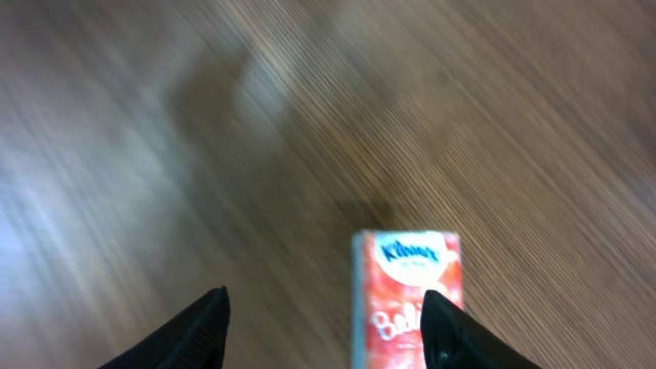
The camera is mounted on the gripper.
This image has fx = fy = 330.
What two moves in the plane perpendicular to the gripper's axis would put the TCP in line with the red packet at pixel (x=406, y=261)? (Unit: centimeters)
The sideways and vertical offset from the gripper's axis to the red packet at pixel (x=406, y=261) is 3.8 cm right and 2.8 cm down.
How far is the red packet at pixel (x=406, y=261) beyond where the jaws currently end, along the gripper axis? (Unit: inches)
Roughly 2.2 in ahead of the tips.
